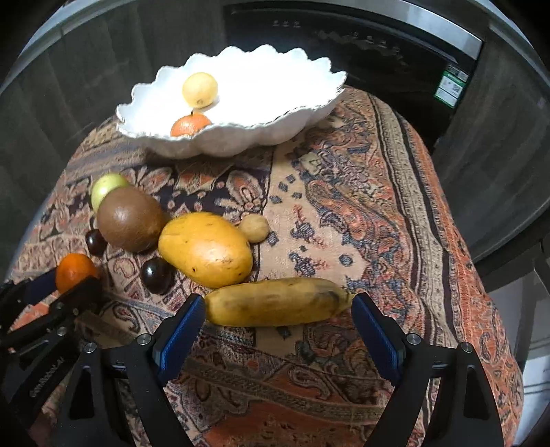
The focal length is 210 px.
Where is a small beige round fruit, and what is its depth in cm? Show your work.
Pixel: (253, 227)
Endpoints: (246, 215), (264, 239)
Span in the image = sqrt((264 - 246)^2 + (239 - 215)^2) = 30 px
True span: about 2.3 cm
Distance = focal length * true span / span in the image = 210 * 2.3 / 30 = 16.1 cm
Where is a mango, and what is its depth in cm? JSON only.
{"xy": [206, 253], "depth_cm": 12.4}
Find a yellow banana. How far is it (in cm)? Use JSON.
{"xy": [278, 304], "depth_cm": 11.6}
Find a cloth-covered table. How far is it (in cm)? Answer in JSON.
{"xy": [395, 224], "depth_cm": 16.5}
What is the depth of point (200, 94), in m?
0.223
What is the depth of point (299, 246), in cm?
16.0
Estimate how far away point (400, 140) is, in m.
0.232
